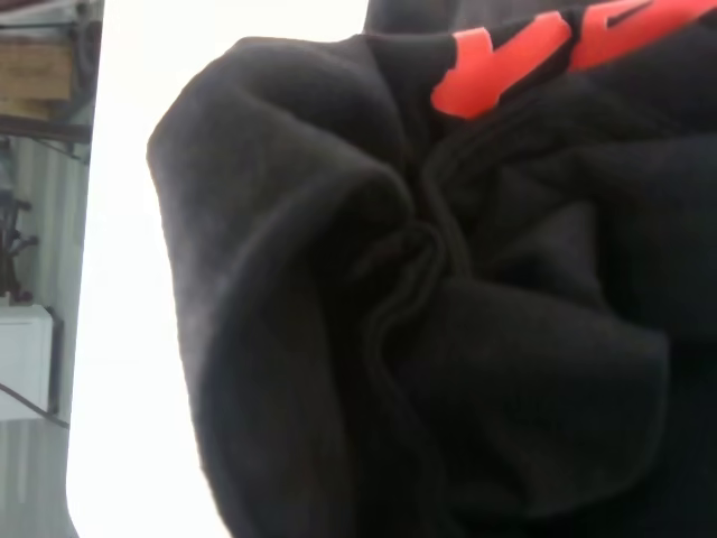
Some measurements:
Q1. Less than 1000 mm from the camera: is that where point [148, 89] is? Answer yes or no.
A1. yes

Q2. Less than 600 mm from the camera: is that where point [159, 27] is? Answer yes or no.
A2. yes

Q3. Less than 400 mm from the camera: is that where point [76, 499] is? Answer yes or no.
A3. no

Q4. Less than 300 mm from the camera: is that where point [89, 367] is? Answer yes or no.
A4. no

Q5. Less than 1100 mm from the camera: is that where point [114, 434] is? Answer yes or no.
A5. yes

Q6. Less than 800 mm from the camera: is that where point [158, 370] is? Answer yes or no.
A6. yes

